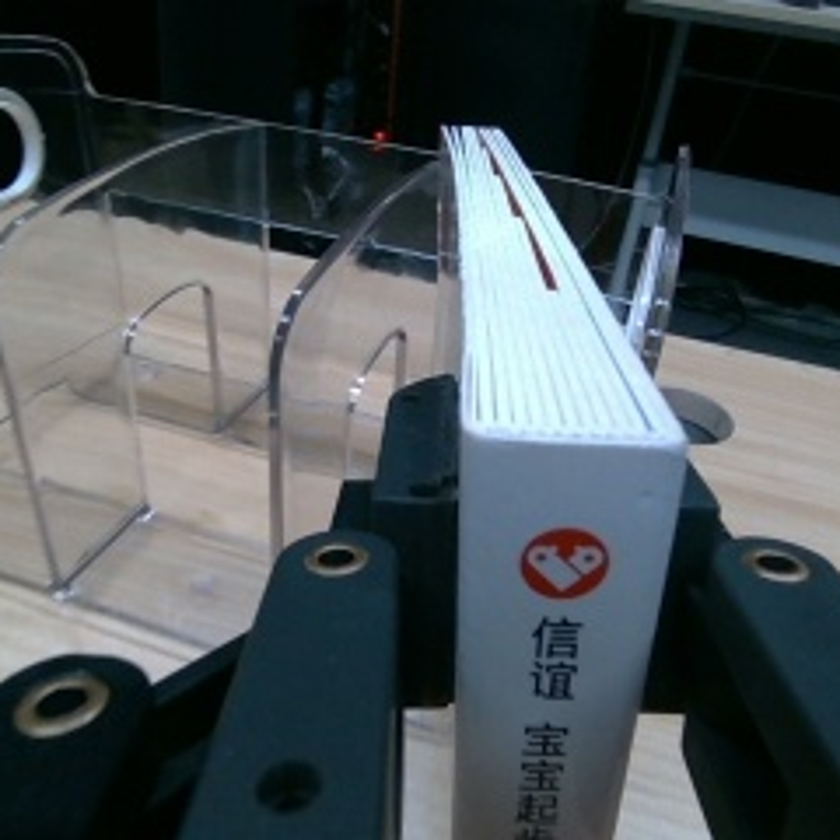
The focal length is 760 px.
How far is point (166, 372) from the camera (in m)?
0.366
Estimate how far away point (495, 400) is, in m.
0.068
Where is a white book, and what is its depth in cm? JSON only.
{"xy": [551, 376], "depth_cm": 7.4}
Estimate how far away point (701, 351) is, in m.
0.434
